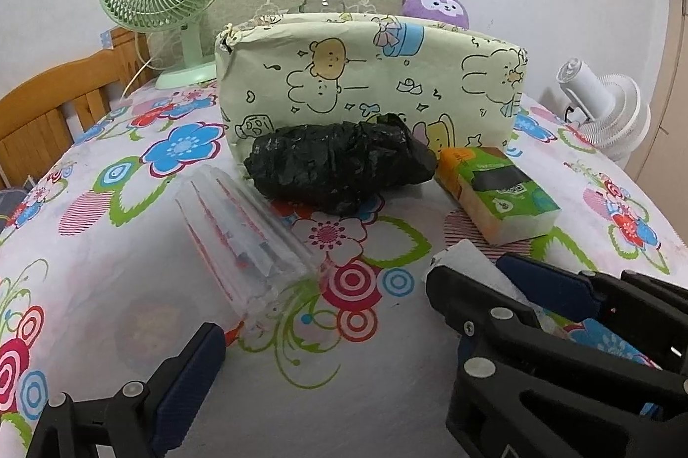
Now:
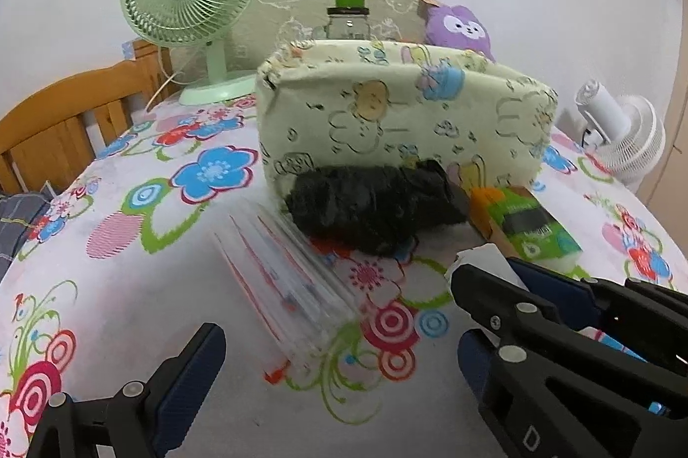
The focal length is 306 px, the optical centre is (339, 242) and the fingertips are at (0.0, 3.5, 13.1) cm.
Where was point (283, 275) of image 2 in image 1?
[239, 235]
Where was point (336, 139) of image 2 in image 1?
[294, 99]
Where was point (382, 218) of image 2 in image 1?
[340, 174]
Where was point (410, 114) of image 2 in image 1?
[370, 71]
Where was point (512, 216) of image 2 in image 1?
[482, 173]
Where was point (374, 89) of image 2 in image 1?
[332, 47]
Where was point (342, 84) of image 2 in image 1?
[298, 43]
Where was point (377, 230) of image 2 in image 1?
[336, 187]
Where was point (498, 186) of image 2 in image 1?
[468, 146]
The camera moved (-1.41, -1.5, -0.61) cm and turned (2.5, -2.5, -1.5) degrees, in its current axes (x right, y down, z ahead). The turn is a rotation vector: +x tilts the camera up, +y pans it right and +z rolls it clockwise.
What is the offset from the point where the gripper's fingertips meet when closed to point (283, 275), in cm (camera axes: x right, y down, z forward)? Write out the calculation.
In image 1: (239, 235)
Lens distortion: too large to triangulate
Estimated depth ≈ 16.5 cm
Right of the camera = (x - centre x) * depth / focal length = (283 - 339) * 16.5 / 306 = -3.0 cm
Down from the camera = (y - centre y) * depth / focal length = (275 - 242) * 16.5 / 306 = 1.8 cm
From the fingertips = (right, down, depth) - fingertips = (-3.0, 1.8, 16.5) - (0.0, 3.5, 13.1) = (-3.0, -1.7, 3.4) cm
Would closing now pinch that exact spot? no
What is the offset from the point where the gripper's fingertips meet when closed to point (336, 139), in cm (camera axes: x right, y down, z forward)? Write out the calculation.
In image 1: (294, 99)
Lens distortion: too large to triangulate
Estimated depth ≈ 16.5 cm
Right of the camera ≈ -0.2 cm
Down from the camera ≈ -5.8 cm
From the fingertips = (right, down, depth) - fingertips = (-0.2, -5.8, 16.5) - (0.0, 3.5, 13.1) = (-0.2, -9.3, 3.4) cm
Would closing now pinch that exact spot? no
